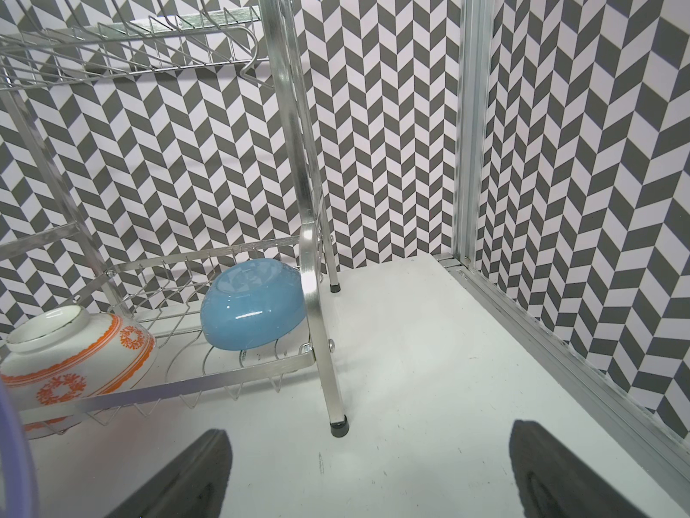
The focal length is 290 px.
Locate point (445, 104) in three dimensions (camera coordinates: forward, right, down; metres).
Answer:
(0.463, 0.161, -0.227)

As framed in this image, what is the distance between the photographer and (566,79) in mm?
315

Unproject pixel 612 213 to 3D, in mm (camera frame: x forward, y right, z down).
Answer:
(285, 269, -44)

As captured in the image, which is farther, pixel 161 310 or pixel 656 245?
pixel 161 310

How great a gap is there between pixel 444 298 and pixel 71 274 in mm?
563

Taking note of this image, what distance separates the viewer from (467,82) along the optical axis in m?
0.440

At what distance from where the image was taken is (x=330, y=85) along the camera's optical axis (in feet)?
1.406

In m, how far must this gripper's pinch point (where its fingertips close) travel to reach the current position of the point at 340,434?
0.165

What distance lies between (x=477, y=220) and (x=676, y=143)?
0.288 metres

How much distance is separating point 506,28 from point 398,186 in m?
0.234

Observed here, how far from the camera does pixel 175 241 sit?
469 millimetres

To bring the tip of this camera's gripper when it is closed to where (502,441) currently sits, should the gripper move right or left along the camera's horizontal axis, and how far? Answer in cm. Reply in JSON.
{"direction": "right", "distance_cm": 12.0}

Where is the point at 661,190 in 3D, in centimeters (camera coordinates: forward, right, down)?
(24.3, 27.2, -5.6)

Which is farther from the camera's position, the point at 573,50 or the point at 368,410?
the point at 573,50

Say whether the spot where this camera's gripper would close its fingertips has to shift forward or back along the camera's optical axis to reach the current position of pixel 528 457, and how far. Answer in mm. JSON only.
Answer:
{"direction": "back", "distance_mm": 17}

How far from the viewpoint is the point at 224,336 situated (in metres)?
0.270

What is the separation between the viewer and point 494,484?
191 millimetres

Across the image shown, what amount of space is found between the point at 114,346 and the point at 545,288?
48.6cm

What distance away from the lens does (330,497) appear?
199 millimetres

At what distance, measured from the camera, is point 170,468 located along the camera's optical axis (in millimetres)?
72

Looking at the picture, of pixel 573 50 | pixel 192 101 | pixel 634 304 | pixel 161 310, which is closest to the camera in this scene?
pixel 634 304

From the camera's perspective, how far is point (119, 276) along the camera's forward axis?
1.529 feet

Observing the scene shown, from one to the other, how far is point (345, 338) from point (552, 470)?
0.286 m

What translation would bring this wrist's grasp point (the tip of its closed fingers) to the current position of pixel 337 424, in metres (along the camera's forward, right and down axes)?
(0.142, -0.009, 0.074)

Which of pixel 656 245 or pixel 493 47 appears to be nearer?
pixel 656 245

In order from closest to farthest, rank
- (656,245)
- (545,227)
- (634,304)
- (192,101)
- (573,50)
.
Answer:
1. (656,245)
2. (634,304)
3. (573,50)
4. (545,227)
5. (192,101)

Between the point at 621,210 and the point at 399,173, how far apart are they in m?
0.290
